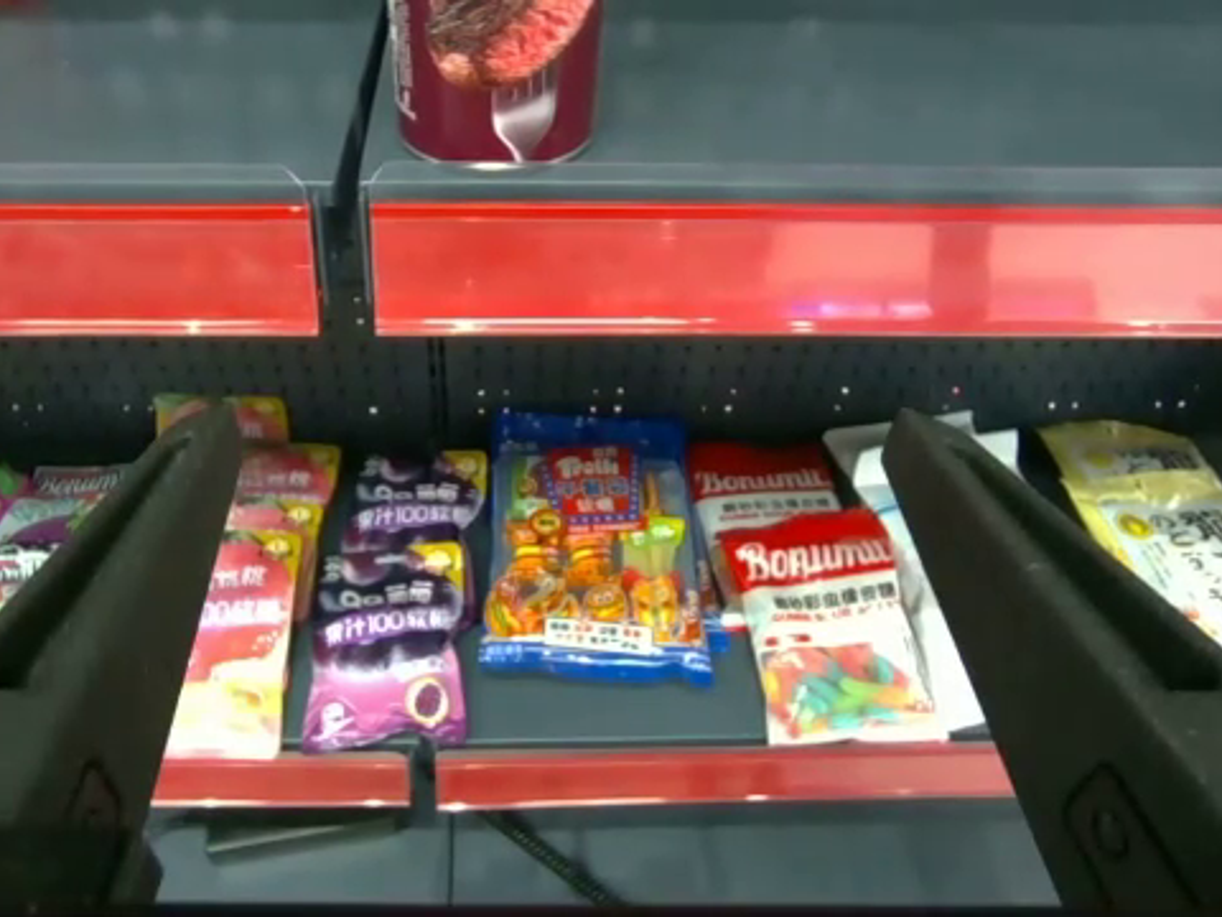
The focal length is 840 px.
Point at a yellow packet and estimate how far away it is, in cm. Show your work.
Position in the image: (1098, 447)
Endpoints: (1053, 452), (1195, 446)
Apparent span = √((1195 - 1053)² + (452 - 446)²) = 142 px
Physical span ≈ 12.4 cm
Distance from the camera = focal length · physical span / apparent span = 840 · 12.4 / 142 = 73.4 cm
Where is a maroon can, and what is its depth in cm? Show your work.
Position in the image: (492, 54)
Endpoints: (395, 81), (594, 81)
Apparent span = 594 - 395 = 199 px
Physical span ≈ 6.1 cm
Distance from the camera = focal length · physical span / apparent span = 840 · 6.1 / 199 = 25.7 cm
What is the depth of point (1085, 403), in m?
0.75
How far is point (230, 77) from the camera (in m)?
0.31
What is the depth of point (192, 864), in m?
0.86
